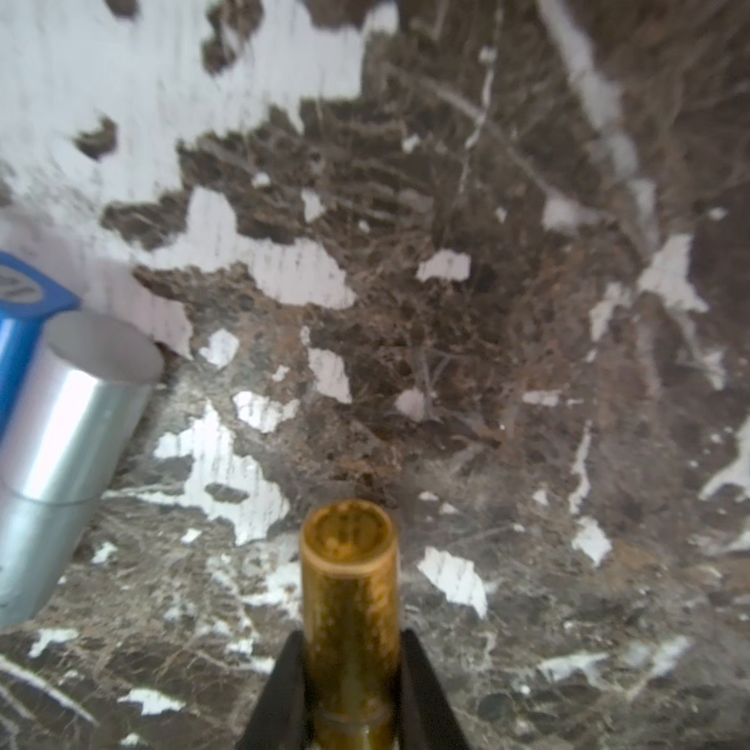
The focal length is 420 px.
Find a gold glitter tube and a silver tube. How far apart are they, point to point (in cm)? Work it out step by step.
Gold glitter tube: at (347, 537), depth ≈ 7.8 cm
Silver tube: at (92, 376), depth ≈ 8.0 cm
Gap in the image plane ≈ 5.6 cm
Depth gap = 8.0 − 7.8 = 0.2 cm
Total distance = √(gap in the image plane² + depth gap²) = √(5.6² + 0.2²) = 5.6 cm
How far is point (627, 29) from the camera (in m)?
0.076
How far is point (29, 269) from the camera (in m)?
0.093
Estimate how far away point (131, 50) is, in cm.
8.0
